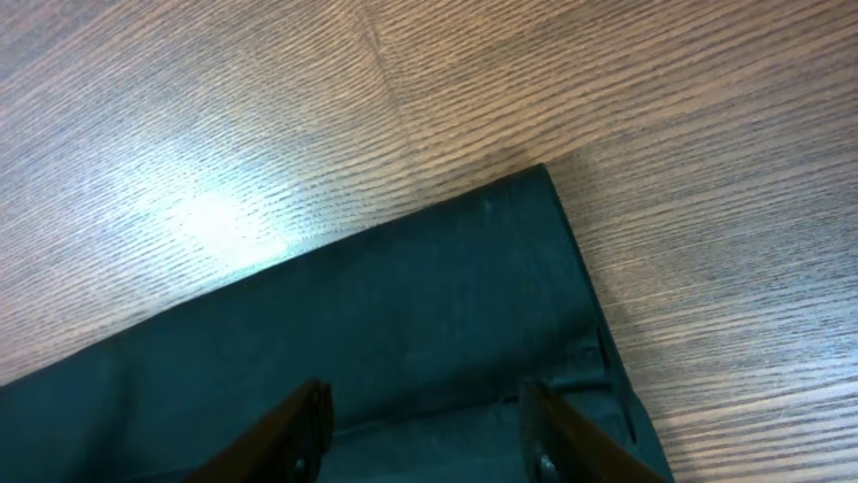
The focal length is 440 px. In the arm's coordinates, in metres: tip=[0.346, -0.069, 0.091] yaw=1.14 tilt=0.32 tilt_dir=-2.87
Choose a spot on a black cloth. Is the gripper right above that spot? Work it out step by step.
Black cloth: at (436, 309)
Where the gripper would land: (473, 282)
Error right in the image ≈ -0.016 m
Error up in the image ≈ -0.014 m
Image right, in the arm's axes = (cos(yaw), sin(yaw)) = (cos(1.14), sin(1.14)) = (0.418, 0.909)
Image up, in the arm's axes = (-sin(yaw), cos(yaw)) = (-0.909, 0.418)
Move = error right * image right + error up * image up = -0.016 * (0.418, 0.909) + (-0.014) * (-0.909, 0.418) = (0.006, -0.020) m
Target = tip + move = (0.346, -0.069) + (0.006, -0.020) = (0.352, -0.089) m
Distance to move = sqrt(0.006^2 + (-0.020)^2) = 0.021 m
Lined up (within 0.02 m)? 0.021 >= 0.02, so no
